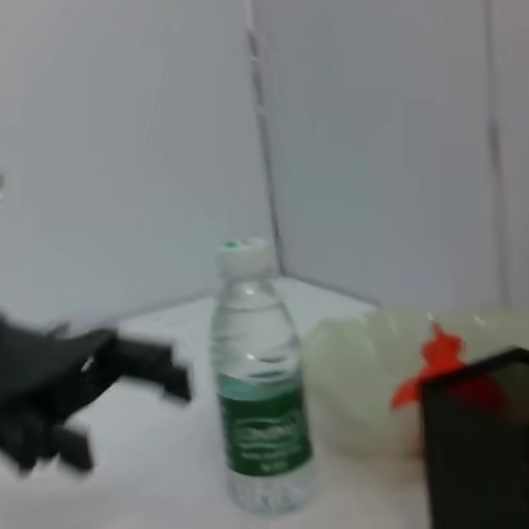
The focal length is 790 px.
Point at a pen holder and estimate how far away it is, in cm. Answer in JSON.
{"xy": [512, 438], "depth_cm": 36.4}
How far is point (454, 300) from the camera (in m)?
0.787
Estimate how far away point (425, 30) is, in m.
0.740
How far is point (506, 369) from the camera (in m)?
0.444
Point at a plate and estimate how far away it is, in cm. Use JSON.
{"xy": [362, 360], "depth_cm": 67.9}
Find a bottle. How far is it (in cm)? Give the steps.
Position in the image: (261, 387)
Endpoints: (216, 382), (301, 371)
Apparent span = √((301 - 216)² + (382 - 371)²) = 86 px
Physical span ≈ 5.6 cm
Distance = focal length × physical span / apparent span = 790 × 5.6 / 86 = 51.4 cm
